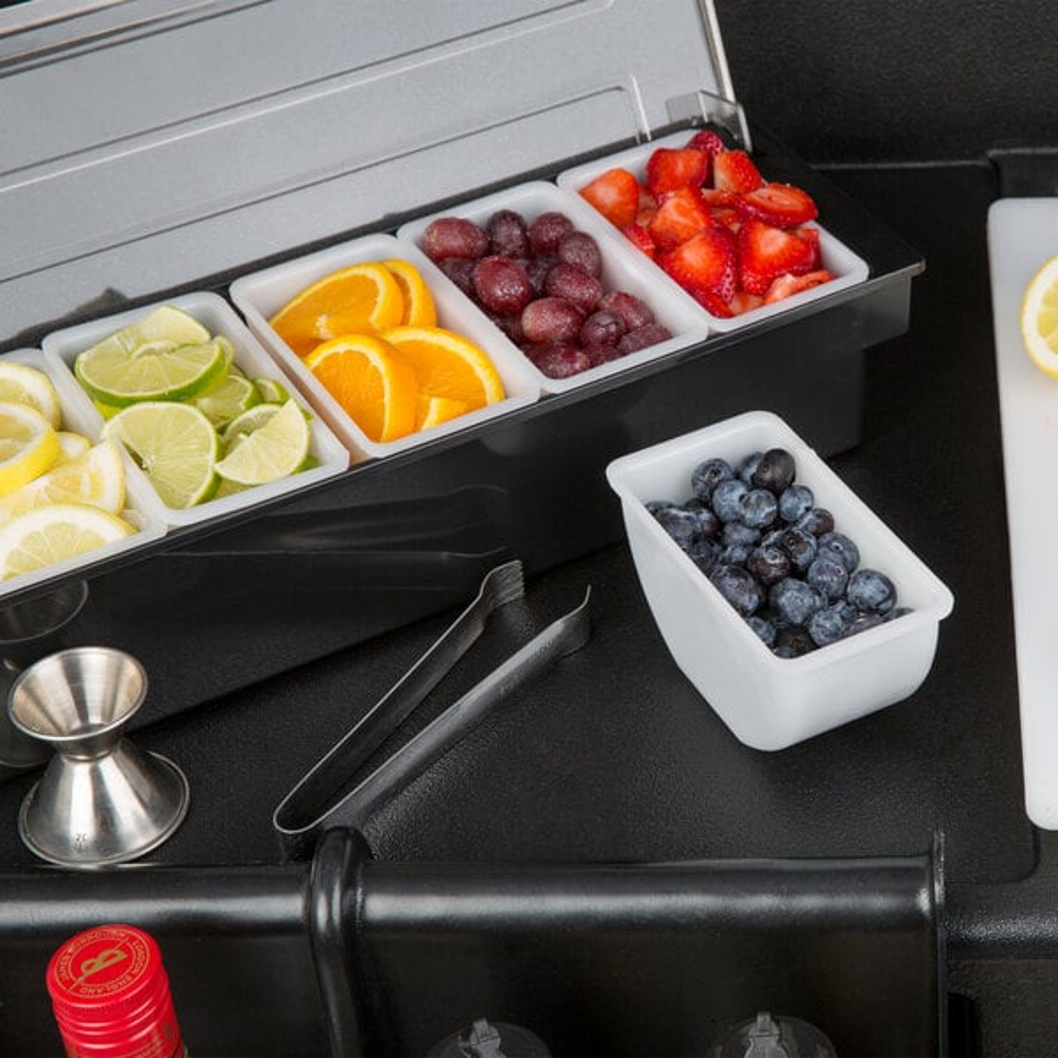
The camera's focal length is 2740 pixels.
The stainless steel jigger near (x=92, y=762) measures 5.1 centimeters across.
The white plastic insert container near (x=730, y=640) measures 8.6 centimeters across.
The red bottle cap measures 3.6 centimeters across.
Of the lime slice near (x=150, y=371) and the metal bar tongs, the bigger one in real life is the metal bar tongs.
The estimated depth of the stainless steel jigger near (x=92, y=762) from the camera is 95.3 centimeters.
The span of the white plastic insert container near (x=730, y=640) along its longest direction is 12.5 centimeters.
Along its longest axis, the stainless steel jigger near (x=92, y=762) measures 7.6 centimeters.
